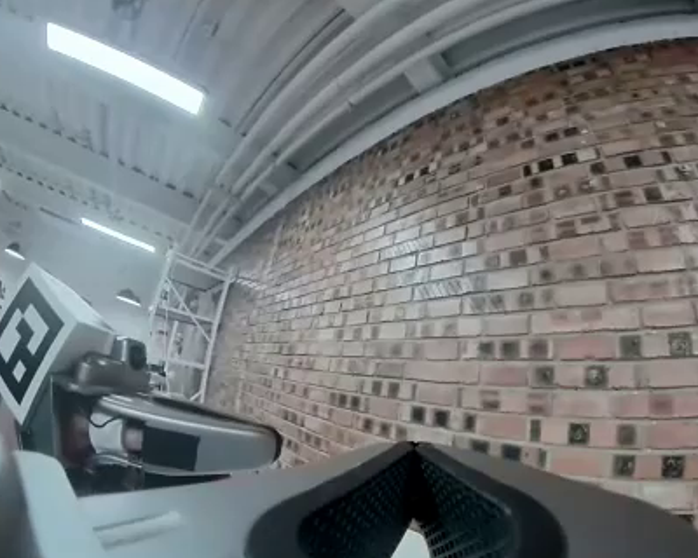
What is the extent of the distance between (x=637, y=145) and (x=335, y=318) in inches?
46.34

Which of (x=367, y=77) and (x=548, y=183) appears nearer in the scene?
(x=548, y=183)

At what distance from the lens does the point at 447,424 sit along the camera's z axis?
55.8cm

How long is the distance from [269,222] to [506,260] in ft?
7.206

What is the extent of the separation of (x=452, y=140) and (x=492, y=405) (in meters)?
0.999

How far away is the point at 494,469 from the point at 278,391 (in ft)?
4.433

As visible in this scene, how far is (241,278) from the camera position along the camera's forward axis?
2.481 meters

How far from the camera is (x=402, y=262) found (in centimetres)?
90.9

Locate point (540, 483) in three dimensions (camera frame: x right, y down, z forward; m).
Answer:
(0.053, 0.060, 0.049)

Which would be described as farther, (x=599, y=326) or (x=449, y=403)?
(x=449, y=403)

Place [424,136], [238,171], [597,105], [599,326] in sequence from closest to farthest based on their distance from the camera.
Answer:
[599,326] < [597,105] < [424,136] < [238,171]

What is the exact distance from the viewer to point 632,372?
0.958ft

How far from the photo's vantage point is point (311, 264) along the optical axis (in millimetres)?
1441

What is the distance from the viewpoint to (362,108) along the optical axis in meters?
1.831

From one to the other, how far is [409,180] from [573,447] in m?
1.075

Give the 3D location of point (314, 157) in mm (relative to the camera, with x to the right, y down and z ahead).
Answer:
(-336, -1103, 2406)

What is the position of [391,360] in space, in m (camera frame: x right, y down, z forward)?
(0.126, 0.250, 0.781)

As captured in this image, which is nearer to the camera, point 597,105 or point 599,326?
point 599,326

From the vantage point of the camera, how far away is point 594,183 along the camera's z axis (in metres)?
0.483

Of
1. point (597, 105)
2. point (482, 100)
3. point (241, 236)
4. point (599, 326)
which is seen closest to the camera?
point (599, 326)

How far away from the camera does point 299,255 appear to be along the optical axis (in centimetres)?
161.1

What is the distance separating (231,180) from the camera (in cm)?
250.7

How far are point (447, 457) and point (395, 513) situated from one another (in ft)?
0.098
